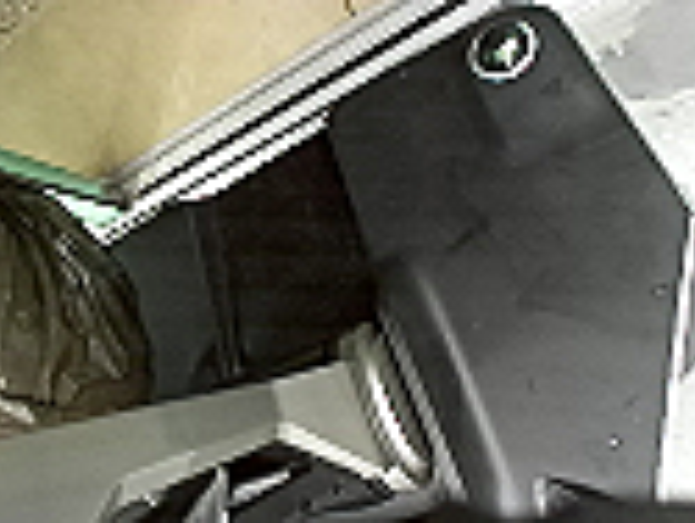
How much more distant from the viewpoint is the surface at (614, 153) than the surface at (202, 497)?
A: 28.8 centimetres
B: 17.4 centimetres
C: 47.6 centimetres
Answer: A
Compute the depth of the surface at (125, 470) in camera coordinates.
A: 115.9 centimetres
B: 33.1 centimetres
C: 62.0 centimetres
D: 17.7 centimetres
Answer: D
Which has the lower depth value, the surface at (2, 180) or the surface at (519, 180)?
A: the surface at (519, 180)
B: the surface at (2, 180)
Answer: B
What depth would a depth sensor at the camera report for the surface at (69, 297)?
A: 31.9 centimetres
B: 53.4 centimetres
Answer: A
What's the depth of the surface at (631, 325) in this frame?
A: 63.3 centimetres
B: 36.9 centimetres
C: 21.5 centimetres
Answer: B
